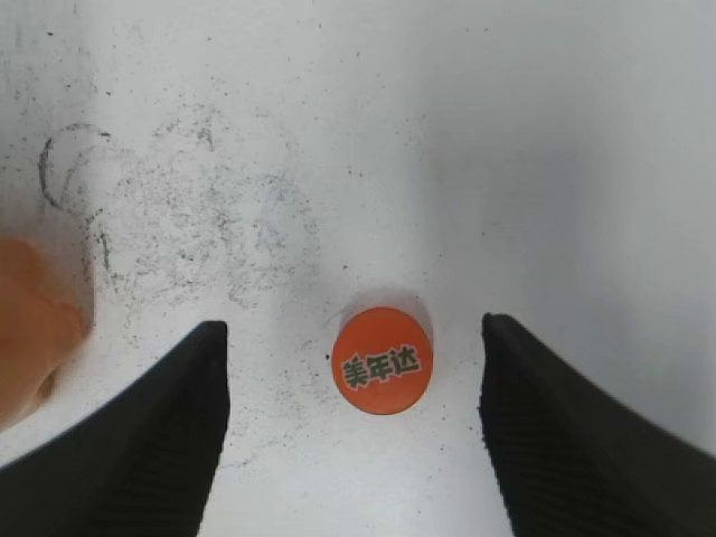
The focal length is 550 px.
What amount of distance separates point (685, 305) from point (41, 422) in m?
0.202

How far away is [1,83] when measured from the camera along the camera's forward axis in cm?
17.9

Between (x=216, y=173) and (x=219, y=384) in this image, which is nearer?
(x=219, y=384)

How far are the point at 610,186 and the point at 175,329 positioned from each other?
0.137 metres

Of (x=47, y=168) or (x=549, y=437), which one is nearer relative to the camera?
(x=549, y=437)

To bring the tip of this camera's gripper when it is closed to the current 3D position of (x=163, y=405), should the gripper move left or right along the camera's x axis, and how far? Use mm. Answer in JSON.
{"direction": "left", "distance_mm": 29}

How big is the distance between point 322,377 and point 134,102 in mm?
104

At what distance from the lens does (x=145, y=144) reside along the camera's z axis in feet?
0.569

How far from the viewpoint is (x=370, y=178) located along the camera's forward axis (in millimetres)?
163

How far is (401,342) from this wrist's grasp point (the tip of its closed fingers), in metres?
0.034

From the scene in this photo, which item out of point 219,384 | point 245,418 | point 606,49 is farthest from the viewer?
point 245,418

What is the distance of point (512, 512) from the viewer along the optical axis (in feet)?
0.338

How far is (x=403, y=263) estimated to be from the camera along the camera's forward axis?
0.536ft

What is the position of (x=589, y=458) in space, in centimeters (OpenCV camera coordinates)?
(2.9, 2.7, 7.0)

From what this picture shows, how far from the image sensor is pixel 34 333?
0.511 ft

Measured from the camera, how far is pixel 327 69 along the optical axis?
0.163 metres

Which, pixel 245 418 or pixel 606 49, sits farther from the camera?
pixel 245 418

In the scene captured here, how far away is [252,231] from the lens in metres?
0.170

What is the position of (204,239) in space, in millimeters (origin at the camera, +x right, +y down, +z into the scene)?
(-49, -2, 172)

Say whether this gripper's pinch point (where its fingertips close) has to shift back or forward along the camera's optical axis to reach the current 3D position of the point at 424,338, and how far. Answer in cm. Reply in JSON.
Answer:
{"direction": "forward", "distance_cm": 3.5}

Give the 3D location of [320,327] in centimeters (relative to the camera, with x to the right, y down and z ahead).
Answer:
(-1.2, 2.5, 16.8)

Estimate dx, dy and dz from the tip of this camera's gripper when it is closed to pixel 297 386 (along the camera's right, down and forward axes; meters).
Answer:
(-0.018, 0.018, 0.049)

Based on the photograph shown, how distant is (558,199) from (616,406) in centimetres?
8.3

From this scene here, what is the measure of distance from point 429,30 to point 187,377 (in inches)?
4.60

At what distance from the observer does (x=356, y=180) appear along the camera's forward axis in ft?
0.539

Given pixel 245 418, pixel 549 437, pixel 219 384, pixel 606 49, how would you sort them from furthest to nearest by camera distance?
pixel 245 418 > pixel 606 49 > pixel 219 384 > pixel 549 437
